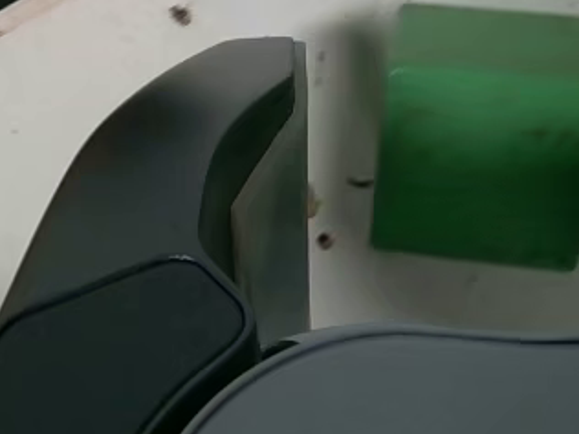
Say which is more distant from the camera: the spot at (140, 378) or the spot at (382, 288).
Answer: spot at (382, 288)
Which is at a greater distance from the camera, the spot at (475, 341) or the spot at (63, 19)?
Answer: spot at (63, 19)
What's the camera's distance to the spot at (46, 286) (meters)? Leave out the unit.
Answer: 0.076
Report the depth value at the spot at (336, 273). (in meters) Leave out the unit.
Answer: 0.197
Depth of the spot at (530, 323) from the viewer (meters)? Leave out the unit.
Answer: 0.195
